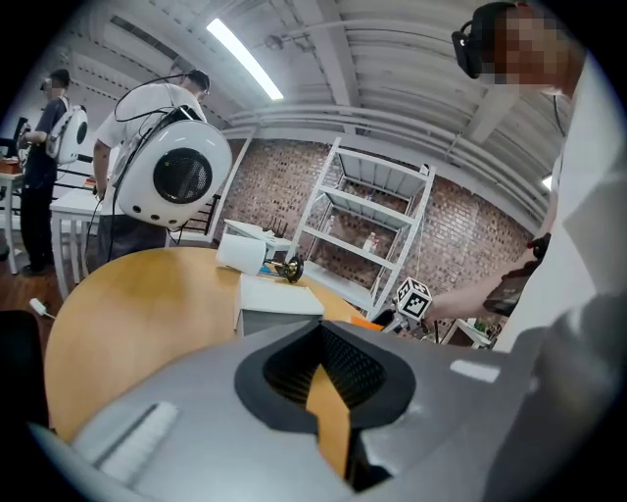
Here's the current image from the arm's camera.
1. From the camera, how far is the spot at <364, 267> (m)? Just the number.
2.03
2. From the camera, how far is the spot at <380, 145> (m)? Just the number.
2.14
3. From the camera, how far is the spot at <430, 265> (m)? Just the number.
1.74
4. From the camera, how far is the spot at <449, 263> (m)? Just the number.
1.64
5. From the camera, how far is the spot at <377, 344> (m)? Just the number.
0.07
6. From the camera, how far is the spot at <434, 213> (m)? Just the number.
1.71
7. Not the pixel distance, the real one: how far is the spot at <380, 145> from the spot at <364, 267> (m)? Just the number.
2.10
